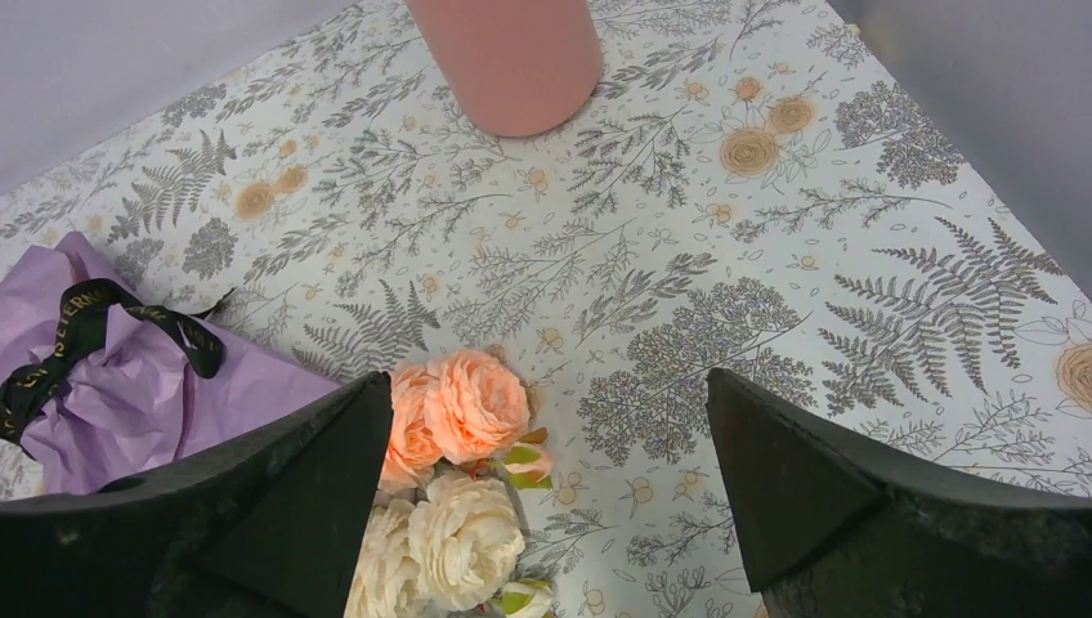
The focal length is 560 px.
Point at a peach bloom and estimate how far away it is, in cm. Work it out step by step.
Location: (475, 408)
Edges: (457, 352), (491, 453)
Size in pixels = sqrt((491 - 457)^2 + (453 - 352)^2) = 107 px
True size ≈ 6.6 cm
Distance = focal length * true size / size in pixels = 560 * 6.6 / 107 = 34.5 cm
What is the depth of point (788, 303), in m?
0.353
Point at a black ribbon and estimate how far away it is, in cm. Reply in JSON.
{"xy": [32, 385], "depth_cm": 40.8}
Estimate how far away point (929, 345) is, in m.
0.324
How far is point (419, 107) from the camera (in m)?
0.493
